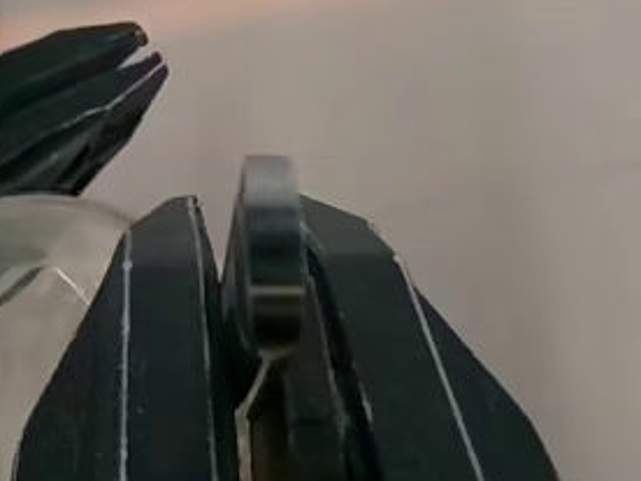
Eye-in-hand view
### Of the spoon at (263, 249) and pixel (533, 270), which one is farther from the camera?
Pixel (533, 270).

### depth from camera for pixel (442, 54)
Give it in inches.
Approximately 13.2 in.

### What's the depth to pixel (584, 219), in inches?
Approximately 11.0 in.

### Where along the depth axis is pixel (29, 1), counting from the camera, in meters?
Approximately 0.454 m.

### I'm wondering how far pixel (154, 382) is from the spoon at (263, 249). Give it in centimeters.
Approximately 1.2 cm.

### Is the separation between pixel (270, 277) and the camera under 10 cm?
Yes.

